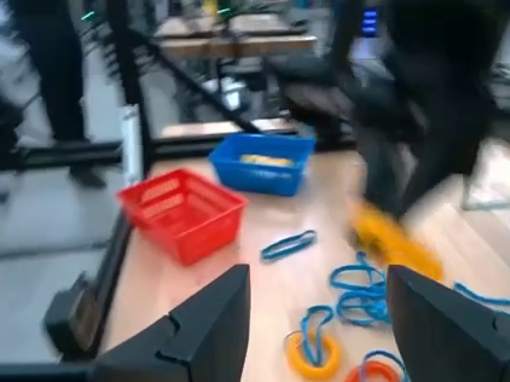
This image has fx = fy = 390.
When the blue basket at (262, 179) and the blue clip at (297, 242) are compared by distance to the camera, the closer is the blue clip.
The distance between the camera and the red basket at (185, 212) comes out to 59.9cm.
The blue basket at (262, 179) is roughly 15.8cm across.
